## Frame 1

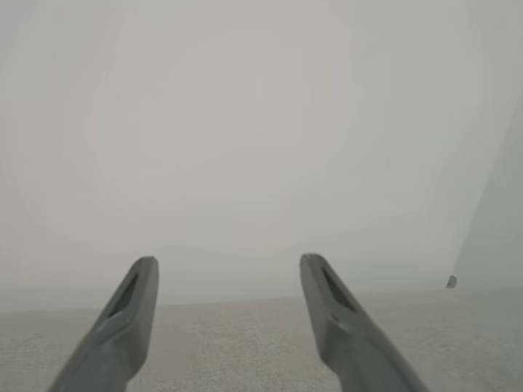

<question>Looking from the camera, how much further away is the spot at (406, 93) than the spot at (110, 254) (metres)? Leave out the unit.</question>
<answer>0.077</answer>
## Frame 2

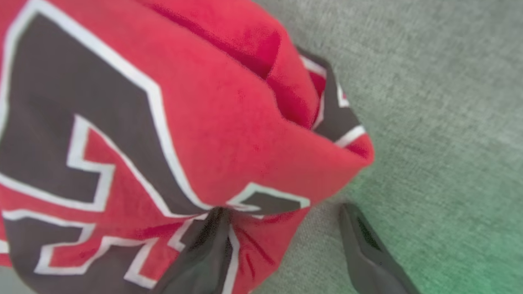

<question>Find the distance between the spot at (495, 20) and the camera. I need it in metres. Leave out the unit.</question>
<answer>0.072</answer>
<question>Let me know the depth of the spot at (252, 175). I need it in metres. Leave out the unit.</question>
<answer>0.059</answer>
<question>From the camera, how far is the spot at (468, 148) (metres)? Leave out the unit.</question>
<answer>0.075</answer>
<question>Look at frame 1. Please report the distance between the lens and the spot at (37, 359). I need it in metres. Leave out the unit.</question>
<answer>0.271</answer>
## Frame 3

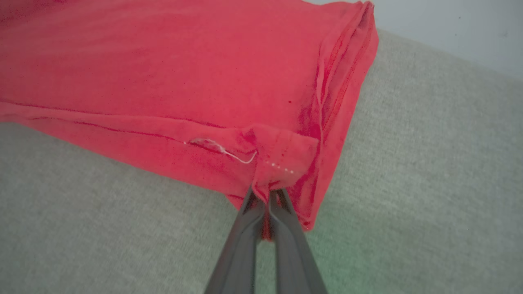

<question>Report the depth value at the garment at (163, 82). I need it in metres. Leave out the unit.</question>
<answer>0.155</answer>
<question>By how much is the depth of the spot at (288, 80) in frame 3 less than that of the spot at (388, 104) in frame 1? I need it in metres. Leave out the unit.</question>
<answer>0.398</answer>
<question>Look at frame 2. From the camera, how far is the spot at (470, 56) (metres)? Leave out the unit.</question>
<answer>0.075</answer>
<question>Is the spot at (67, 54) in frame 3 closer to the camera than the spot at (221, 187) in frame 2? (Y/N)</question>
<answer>N</answer>
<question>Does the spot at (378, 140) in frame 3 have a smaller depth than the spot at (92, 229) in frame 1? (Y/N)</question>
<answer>Y</answer>
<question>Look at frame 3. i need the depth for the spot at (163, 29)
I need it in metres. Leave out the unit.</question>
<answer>0.171</answer>
